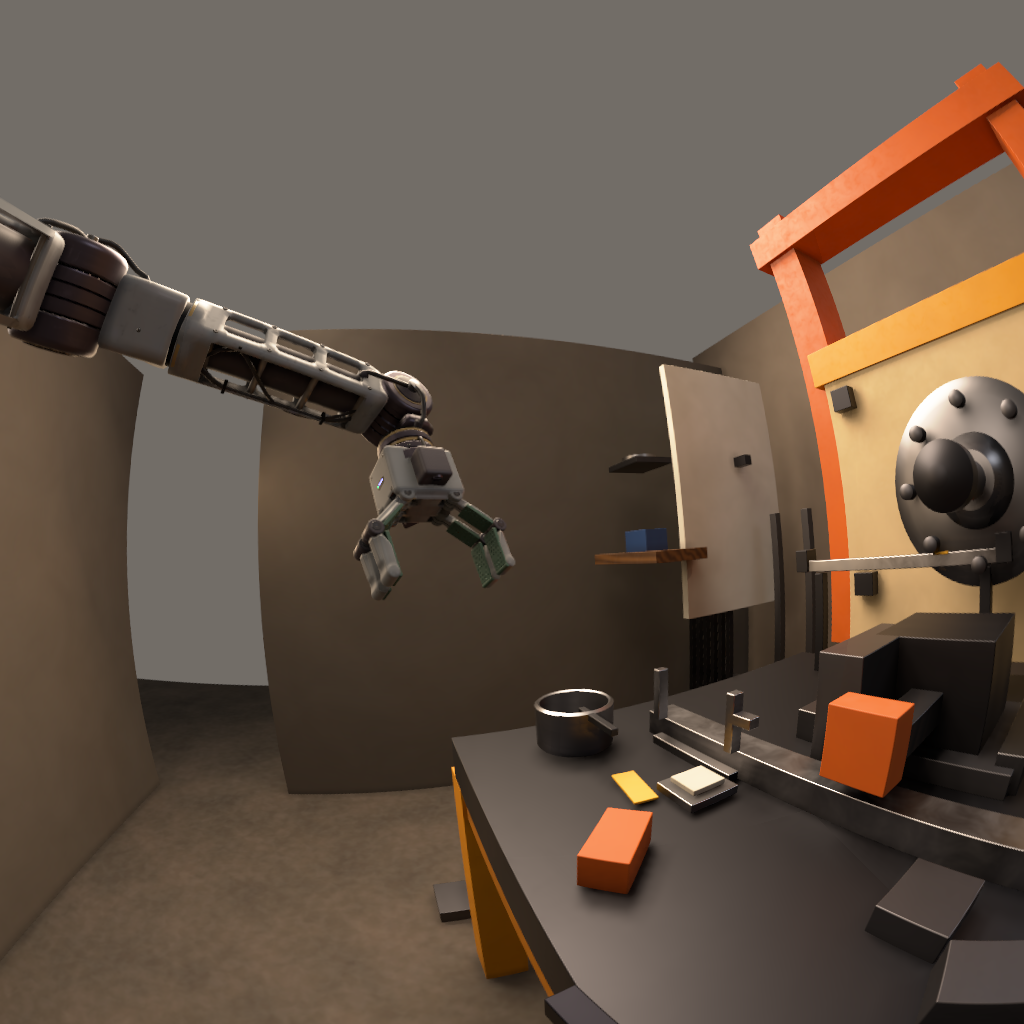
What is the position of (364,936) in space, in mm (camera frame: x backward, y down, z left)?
(-841, 1302, 452)

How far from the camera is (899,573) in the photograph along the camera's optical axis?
2.983 ft

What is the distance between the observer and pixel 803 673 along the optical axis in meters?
0.960

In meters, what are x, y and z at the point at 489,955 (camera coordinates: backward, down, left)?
(-0.717, 1.144, 0.058)

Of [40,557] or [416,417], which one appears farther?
[40,557]

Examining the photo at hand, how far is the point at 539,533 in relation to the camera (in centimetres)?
223.1

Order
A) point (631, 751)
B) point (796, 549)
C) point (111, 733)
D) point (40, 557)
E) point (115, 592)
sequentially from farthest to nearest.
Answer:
point (796, 549)
point (115, 592)
point (111, 733)
point (40, 557)
point (631, 751)

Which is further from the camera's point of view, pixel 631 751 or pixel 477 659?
pixel 477 659

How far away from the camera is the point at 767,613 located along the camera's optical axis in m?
2.415

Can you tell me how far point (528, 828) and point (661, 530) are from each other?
1.608 meters

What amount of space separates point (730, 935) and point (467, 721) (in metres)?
1.938

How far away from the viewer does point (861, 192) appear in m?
0.837

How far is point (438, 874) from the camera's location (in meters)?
1.212

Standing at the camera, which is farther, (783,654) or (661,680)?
(783,654)

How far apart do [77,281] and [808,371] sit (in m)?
1.799

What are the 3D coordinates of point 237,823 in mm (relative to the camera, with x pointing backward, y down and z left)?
(-1344, 1397, 1231)

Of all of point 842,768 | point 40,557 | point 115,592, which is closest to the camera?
point 842,768

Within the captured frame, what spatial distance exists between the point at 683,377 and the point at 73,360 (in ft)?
9.141

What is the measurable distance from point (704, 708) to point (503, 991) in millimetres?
957

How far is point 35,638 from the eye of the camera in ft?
2.785

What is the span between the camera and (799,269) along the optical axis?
3.965ft

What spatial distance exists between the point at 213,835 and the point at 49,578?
124.7cm

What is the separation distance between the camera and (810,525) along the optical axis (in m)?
1.666
